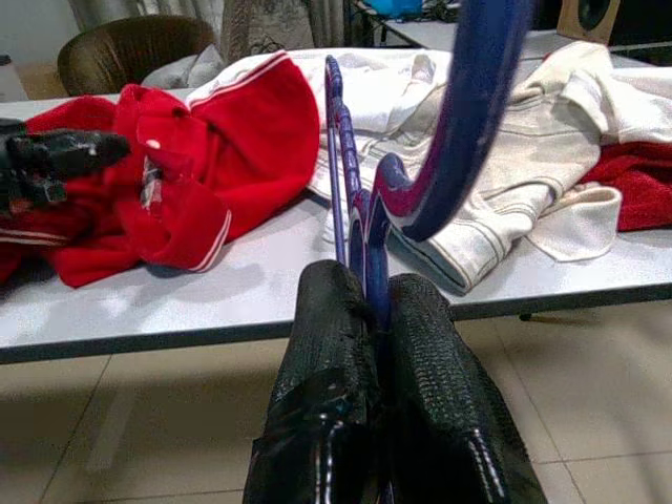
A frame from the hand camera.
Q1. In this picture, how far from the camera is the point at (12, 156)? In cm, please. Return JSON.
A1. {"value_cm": 25}

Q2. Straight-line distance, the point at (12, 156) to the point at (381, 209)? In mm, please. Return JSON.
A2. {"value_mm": 279}

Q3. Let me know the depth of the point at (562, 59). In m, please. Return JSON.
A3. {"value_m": 0.49}

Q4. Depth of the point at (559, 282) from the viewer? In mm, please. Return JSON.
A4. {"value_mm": 296}

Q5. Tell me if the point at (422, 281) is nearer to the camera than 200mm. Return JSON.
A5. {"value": true}

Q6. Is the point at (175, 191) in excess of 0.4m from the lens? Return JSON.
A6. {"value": false}

